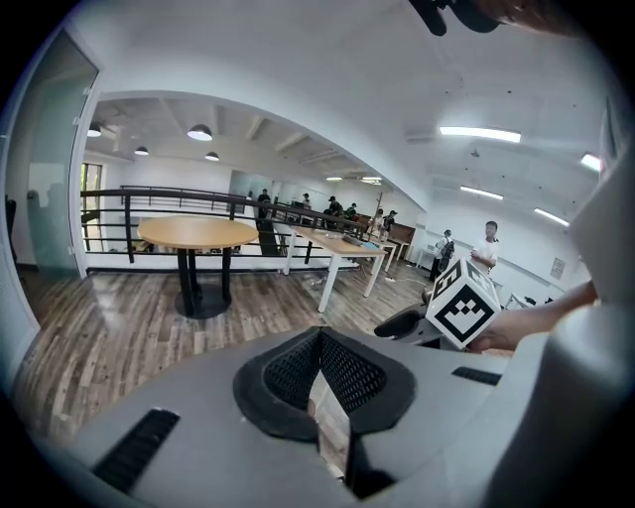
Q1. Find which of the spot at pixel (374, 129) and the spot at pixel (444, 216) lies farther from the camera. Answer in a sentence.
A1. The spot at pixel (444, 216) is more distant.

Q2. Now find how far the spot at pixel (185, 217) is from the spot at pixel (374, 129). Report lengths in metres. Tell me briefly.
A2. Looks like 3.46 m.

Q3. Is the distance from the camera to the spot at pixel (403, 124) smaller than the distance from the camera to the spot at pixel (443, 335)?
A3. nope

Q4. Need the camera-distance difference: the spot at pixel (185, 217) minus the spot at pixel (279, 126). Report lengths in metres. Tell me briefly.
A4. About -2.77 m.

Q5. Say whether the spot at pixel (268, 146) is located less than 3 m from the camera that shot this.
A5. nope

